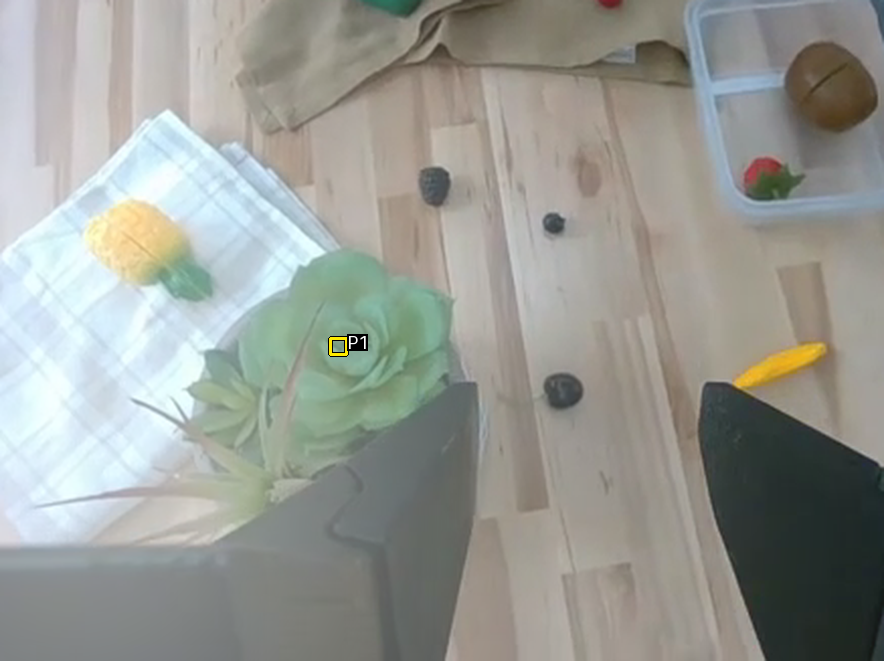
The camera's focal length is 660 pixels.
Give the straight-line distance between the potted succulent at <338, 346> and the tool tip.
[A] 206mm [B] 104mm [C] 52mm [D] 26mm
A
